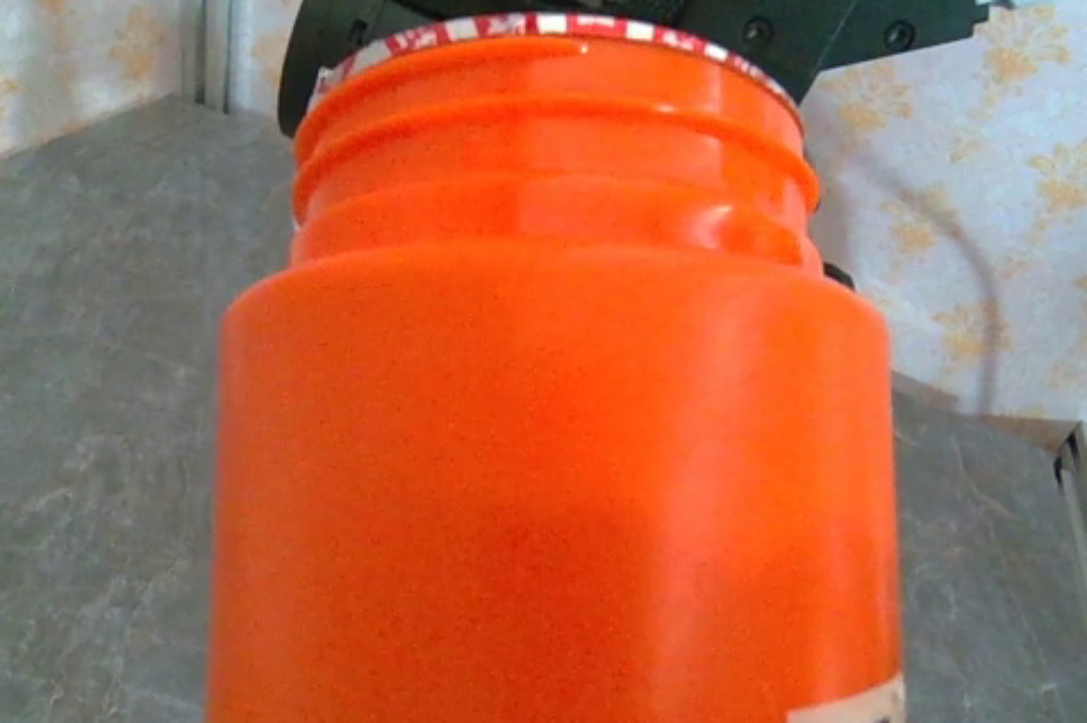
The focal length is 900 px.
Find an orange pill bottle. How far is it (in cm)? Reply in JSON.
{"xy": [544, 569], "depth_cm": 4.9}
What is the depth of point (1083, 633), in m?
0.481
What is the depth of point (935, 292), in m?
0.647
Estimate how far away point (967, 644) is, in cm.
45.1
